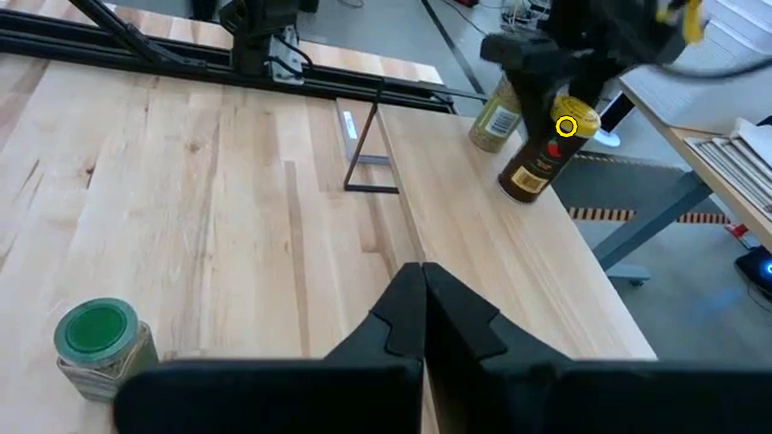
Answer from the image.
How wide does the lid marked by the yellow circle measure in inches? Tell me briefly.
That'd be about 2 inches.

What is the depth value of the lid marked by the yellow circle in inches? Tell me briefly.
About 14 inches.

